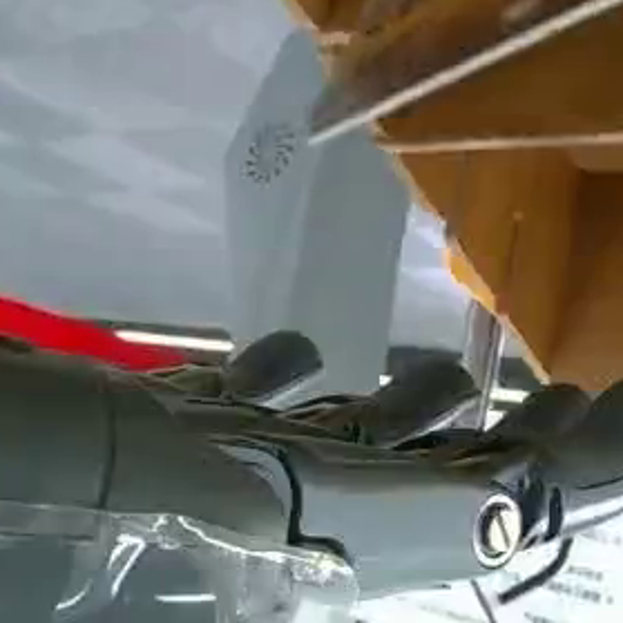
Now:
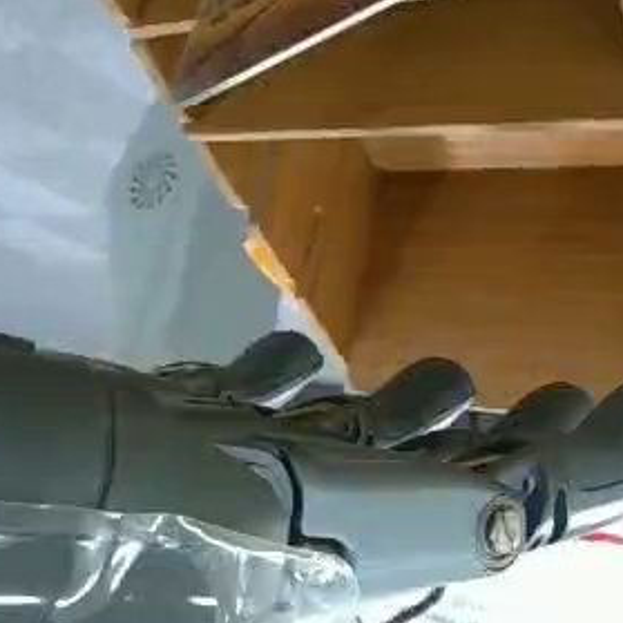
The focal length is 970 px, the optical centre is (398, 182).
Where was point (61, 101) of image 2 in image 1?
[177, 76]
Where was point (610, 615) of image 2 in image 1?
out of view
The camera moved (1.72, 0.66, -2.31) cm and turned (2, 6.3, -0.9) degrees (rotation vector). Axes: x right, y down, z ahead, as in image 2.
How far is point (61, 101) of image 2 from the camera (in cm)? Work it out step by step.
Same point in image 1: (177, 76)
Lens distortion: small
With the camera's turn undone = (177, 76) rotated by (-2, -6.3, 0.9) degrees = (64, 103)
Shift in x = 64 - 61 = 3 px, too small to triangulate
Depth ≈ 245.6 cm
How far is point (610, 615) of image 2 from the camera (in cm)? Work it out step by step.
Same point in image 1: out of view, so can't triangulate
Depth ≈ 447.0 cm
